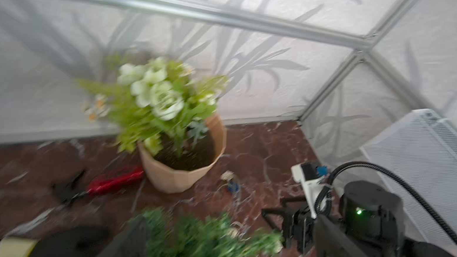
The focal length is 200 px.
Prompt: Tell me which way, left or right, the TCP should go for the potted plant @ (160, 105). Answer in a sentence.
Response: I'd say left.

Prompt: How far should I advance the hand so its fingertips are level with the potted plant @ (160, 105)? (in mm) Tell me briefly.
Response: About 237 millimetres.

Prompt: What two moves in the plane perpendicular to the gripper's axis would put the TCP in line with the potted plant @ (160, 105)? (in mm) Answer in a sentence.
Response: Move the gripper 113 millimetres to the left and 49 millimetres down.

